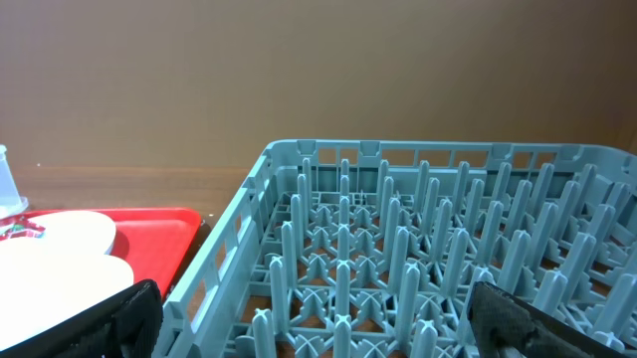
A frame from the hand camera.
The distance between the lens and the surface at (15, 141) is 64.2 centimetres.
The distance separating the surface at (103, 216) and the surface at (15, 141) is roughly 39.1 centimetres.
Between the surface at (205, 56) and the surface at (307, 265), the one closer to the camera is the surface at (307, 265).
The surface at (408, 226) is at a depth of 42.8 centimetres.
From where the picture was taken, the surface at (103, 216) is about 44.1 centimetres away.
